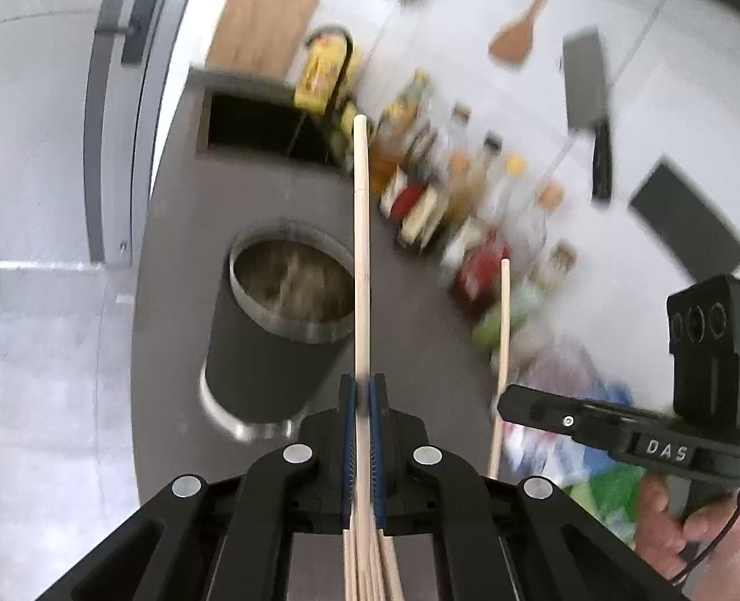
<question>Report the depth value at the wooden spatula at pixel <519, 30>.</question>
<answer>I'd say 48.3 centimeters.</answer>
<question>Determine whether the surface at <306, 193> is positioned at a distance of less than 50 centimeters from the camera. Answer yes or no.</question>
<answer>no</answer>
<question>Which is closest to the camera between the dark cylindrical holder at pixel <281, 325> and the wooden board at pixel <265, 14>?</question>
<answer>That's the dark cylindrical holder.</answer>
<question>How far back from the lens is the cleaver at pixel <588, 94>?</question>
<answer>It's about 39.5 centimeters away.</answer>
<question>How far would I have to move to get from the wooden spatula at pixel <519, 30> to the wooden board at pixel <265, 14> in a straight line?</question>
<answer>Around 69.5 centimeters, point to point.</answer>
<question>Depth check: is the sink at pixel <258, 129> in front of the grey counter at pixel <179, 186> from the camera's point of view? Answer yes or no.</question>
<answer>no</answer>
